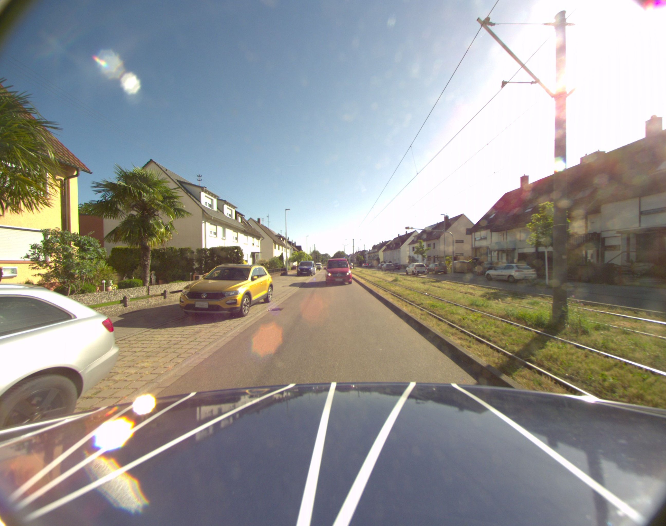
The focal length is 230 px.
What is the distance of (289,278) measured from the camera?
2421cm

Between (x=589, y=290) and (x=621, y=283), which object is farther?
(x=621, y=283)

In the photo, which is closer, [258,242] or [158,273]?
[158,273]

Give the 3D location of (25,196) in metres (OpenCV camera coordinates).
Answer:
(-6.89, -1.54, 5.22)

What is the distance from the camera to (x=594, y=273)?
15502 millimetres

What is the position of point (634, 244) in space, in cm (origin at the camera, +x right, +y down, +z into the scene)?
(2266, -159, 1768)

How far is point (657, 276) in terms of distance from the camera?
54.1 feet

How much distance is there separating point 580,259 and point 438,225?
123 ft

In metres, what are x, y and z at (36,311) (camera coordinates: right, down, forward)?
(-2.82, 0.44, 2.21)

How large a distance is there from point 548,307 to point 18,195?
14638 millimetres

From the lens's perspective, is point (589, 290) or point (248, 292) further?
point (589, 290)

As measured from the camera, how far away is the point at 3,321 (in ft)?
6.31

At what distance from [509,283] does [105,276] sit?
2435 cm

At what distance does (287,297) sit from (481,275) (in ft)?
69.9

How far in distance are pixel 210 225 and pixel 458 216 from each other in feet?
155

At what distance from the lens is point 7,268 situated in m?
8.68

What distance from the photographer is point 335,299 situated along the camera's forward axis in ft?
35.8

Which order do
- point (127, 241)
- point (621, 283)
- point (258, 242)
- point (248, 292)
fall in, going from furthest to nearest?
point (258, 242) → point (621, 283) → point (127, 241) → point (248, 292)

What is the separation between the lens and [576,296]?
1085cm

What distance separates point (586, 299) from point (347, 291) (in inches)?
408

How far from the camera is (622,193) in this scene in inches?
716

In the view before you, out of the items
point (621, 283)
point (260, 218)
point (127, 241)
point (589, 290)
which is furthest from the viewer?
point (260, 218)

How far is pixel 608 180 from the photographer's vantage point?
20550mm
